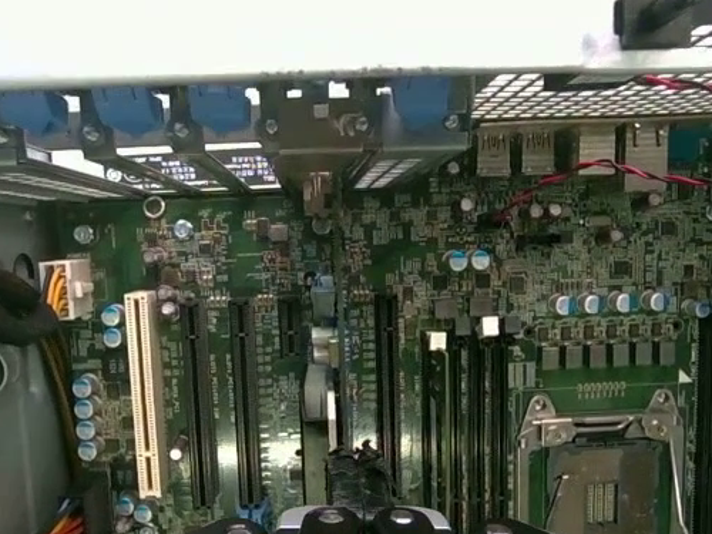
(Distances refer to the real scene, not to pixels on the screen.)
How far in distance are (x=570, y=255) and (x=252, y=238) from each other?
5.37 inches

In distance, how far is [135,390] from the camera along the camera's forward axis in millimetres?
221

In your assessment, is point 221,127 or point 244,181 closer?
point 221,127

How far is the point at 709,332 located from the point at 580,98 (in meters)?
0.138

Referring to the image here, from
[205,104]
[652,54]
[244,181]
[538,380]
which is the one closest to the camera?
[652,54]

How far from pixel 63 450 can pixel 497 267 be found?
20.4 centimetres

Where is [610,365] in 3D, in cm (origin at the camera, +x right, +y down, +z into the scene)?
(11.1, 4.3, 24.8)

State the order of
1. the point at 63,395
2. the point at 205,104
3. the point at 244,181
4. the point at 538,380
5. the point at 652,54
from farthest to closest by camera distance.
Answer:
the point at 538,380 > the point at 63,395 > the point at 244,181 > the point at 205,104 > the point at 652,54

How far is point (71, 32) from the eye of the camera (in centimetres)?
8.5

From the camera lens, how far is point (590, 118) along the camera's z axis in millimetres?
208

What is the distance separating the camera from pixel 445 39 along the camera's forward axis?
0.089m

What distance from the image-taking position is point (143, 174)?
0.164m

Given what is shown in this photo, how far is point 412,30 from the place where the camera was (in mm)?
89

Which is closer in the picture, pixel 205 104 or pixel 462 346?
pixel 205 104

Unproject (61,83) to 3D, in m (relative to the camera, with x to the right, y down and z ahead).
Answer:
(-0.046, -0.029, 0.086)

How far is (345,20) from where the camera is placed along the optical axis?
0.088 m

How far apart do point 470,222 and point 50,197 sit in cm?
16.9

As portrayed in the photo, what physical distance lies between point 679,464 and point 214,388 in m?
0.211

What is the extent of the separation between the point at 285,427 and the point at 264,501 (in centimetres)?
3.4

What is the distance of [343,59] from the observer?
0.088 metres

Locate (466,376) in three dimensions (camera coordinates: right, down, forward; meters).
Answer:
(0.048, 0.048, 0.243)

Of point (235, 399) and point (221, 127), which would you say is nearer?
point (221, 127)

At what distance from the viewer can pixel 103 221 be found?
0.230 metres
